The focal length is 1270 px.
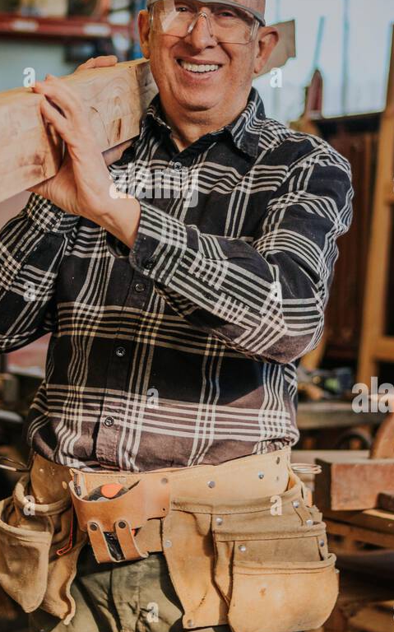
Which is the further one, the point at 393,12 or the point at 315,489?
the point at 393,12

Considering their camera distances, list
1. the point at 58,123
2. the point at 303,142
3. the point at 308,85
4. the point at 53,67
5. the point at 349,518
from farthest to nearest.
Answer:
the point at 53,67
the point at 308,85
the point at 349,518
the point at 303,142
the point at 58,123

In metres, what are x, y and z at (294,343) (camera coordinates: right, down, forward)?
(0.13, 0.04, 1.67)

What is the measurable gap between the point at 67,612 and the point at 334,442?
2975 mm

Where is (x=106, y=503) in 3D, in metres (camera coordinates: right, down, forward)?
(-0.12, 0.26, 1.77)

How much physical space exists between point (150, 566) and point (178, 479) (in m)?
0.13

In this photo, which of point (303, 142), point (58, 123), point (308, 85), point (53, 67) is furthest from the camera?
point (53, 67)

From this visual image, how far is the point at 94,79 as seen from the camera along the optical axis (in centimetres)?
180

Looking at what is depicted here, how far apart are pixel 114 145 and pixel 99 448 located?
45cm

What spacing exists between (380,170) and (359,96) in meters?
1.39

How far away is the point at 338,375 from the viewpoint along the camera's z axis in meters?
4.89

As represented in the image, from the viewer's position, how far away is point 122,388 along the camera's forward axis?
180 centimetres

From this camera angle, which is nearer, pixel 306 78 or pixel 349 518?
pixel 349 518

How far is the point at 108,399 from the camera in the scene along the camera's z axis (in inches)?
71.1

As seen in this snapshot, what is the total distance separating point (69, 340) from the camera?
1880mm

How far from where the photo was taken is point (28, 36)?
822cm

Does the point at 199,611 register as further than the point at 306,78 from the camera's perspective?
No

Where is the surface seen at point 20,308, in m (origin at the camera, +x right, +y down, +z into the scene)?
(-0.26, -0.01, 1.86)

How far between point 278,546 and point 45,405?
401 mm

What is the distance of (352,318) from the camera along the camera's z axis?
5.97m

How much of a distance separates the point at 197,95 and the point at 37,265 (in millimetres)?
341

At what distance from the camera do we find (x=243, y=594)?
1796 millimetres

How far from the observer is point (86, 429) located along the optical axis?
1.83 m
